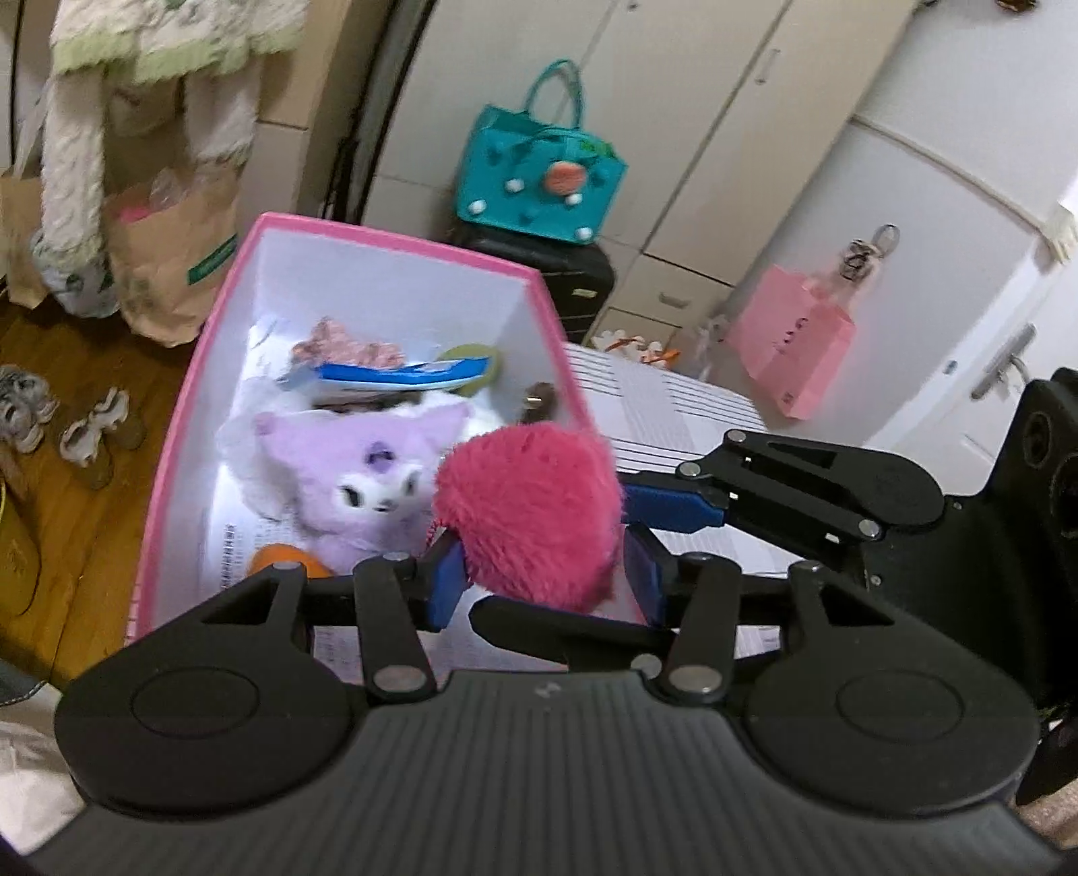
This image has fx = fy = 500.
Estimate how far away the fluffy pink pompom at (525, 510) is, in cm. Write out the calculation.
Actual span ≈ 5.5 cm
Opposite edges: (435, 493), (619, 528)
Span in the image = sqrt((619 - 435)^2 + (528 - 493)^2) = 187 px
Distance from the camera = focal length * actual span / span in the image = 500 * 5.5 / 187 = 14.7 cm
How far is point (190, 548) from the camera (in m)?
0.181
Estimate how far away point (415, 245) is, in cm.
32.1
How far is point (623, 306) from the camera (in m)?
1.362
